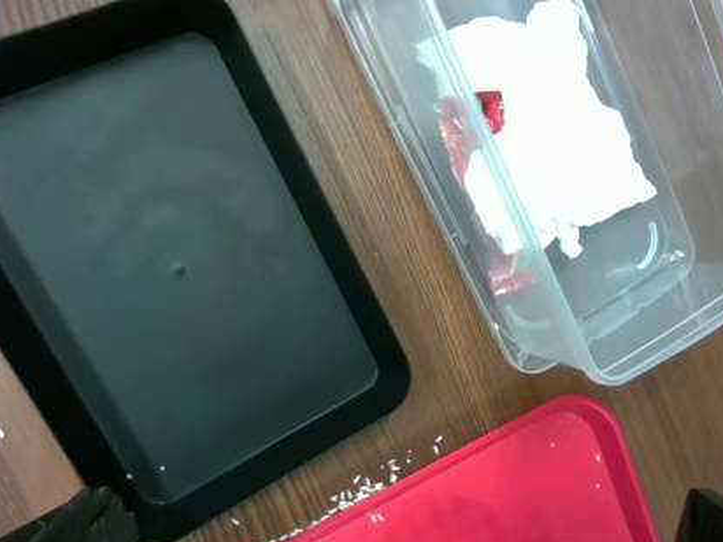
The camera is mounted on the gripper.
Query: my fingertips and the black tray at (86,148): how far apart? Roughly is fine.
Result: 325 mm
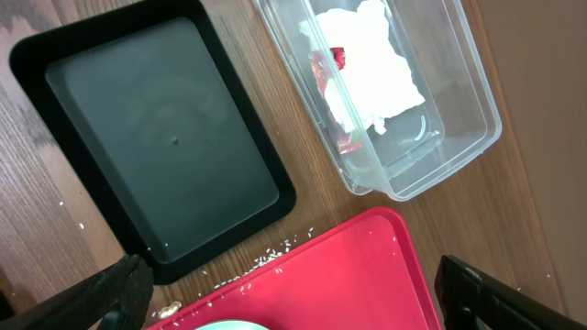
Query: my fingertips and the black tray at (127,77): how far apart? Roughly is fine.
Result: 325 mm
